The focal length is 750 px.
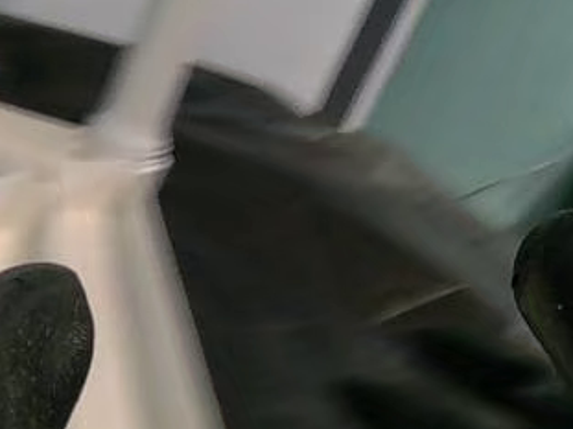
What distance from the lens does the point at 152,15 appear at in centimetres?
40.7

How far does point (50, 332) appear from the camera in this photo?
0.09 m

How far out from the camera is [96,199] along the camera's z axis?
0.40 meters

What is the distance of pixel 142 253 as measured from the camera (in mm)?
369

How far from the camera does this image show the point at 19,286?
0.09 metres

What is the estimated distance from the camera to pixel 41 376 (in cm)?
8.4

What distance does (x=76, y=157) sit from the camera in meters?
0.41

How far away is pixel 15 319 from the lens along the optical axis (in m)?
0.08

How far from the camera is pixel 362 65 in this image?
35.32 inches
